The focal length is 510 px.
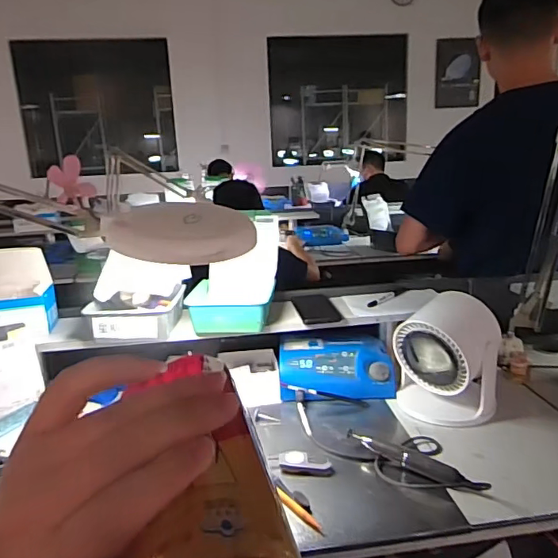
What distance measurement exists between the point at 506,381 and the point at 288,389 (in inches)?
18.22

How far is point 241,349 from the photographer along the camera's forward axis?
115.4cm

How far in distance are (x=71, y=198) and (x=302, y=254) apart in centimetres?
119.9

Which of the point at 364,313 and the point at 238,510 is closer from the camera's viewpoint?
the point at 238,510

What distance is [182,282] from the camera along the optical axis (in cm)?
107.0

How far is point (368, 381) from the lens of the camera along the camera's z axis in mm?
990

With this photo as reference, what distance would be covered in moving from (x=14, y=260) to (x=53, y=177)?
168.8 centimetres

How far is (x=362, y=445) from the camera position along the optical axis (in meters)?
0.805

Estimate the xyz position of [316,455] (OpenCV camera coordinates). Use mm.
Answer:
(60, 280, 799)

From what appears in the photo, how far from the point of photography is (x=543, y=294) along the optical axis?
1.096 m

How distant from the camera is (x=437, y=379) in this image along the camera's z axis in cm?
90.6

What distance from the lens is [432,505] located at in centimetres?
70.4

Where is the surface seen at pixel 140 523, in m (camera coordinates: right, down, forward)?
(-0.050, 0.088, 0.181)

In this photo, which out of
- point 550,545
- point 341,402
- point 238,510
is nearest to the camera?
point 238,510

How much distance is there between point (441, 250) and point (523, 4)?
1.224 meters

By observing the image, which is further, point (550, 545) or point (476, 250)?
point (476, 250)

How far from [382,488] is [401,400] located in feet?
0.831

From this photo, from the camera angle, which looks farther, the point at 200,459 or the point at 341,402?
the point at 341,402

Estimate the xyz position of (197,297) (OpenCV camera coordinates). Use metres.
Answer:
(-0.176, 0.041, 1.098)

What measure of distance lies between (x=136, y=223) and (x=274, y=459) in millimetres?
417

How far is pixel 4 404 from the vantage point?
0.828 m

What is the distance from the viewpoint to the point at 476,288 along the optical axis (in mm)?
1268

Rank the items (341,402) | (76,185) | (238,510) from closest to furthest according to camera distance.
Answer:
1. (238,510)
2. (341,402)
3. (76,185)
